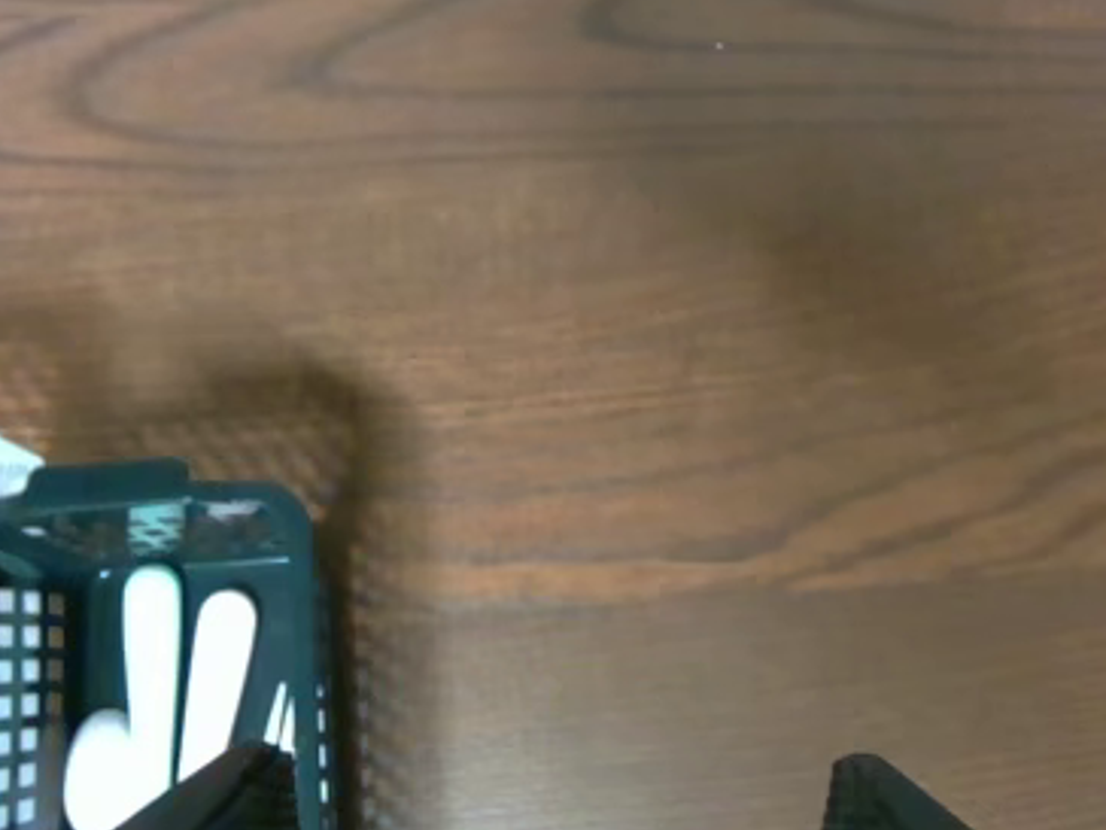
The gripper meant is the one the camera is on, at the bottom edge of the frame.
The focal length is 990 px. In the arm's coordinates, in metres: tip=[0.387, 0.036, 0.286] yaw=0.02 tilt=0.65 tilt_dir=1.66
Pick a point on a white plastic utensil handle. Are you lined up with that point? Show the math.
White plastic utensil handle: at (229, 618)
Where the gripper would land if it went straight down: (595, 721)
Error right in the picture ≈ -0.142 m
Error up in the picture ≈ 0.037 m
Picture right, in the arm's axes = (cos(yaw), sin(yaw)) = (cos(0.02), sin(0.02)) = (1.000, 0.020)
Picture up, in the arm's axes = (-sin(yaw), cos(yaw)) = (-0.020, 1.000)
Move = error right × picture right + error up × picture up = -0.142 × (1.000, 0.020) + 0.037 × (-0.020, 1.000) = (-0.143, 0.034) m
New position = tip + move = (0.387, 0.036) + (-0.143, 0.034) = (0.244, 0.070) m
Length of the move = √((-0.143)² + 0.034²) = 0.147 m
Lined up (within 0.02 m)? 0.147 ≥ 0.02, so no
